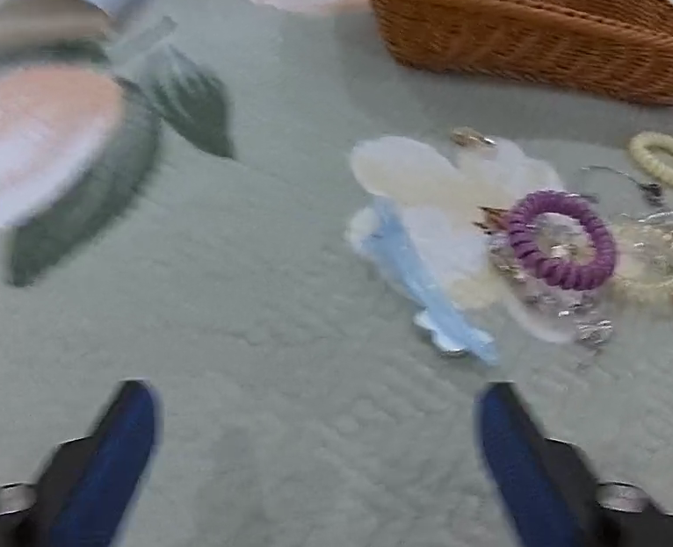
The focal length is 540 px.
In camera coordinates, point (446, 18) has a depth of 0.279 meters.
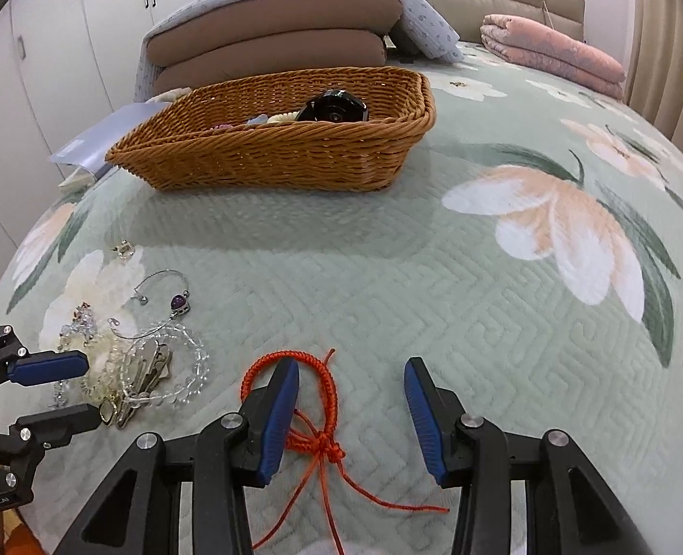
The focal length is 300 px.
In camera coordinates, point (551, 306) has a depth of 0.133 meters.
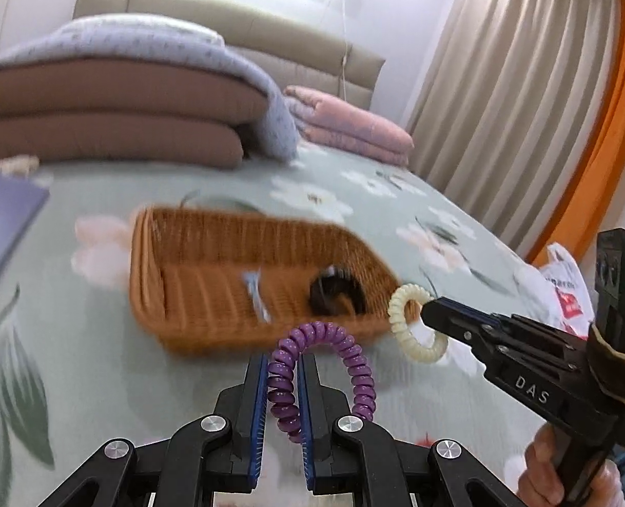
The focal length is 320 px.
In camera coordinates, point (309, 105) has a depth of 1.297 meters.
